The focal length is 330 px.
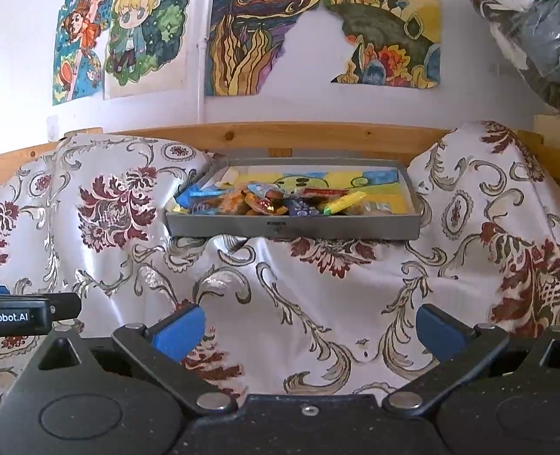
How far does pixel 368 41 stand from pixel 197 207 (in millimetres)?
502

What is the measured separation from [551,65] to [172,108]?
78.2cm

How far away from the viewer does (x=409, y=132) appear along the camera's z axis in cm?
58.8

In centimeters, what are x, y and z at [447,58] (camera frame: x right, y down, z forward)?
(35.9, -37.6, 57.9)

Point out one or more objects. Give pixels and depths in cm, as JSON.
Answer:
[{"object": "snacks", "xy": [272, 194], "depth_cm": 47.0}, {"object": "tray", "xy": [293, 228], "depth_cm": 41.2}, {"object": "patterned cloth", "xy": [306, 298], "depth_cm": 32.9}]

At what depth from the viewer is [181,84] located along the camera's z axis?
0.709m

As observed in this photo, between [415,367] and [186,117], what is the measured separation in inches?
27.91

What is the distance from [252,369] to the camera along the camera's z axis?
0.935ft

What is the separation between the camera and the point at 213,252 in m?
0.358

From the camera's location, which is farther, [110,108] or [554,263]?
[110,108]

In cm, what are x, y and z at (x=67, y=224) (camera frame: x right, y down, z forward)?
(-31.6, -0.4, 41.0)

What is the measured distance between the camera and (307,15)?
610 millimetres

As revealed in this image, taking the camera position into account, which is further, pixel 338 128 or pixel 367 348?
pixel 338 128

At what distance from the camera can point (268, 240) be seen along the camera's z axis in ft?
1.314

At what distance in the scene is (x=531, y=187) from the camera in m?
0.290

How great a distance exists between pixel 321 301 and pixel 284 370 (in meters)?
0.083

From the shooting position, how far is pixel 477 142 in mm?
422

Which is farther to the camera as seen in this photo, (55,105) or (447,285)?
(55,105)
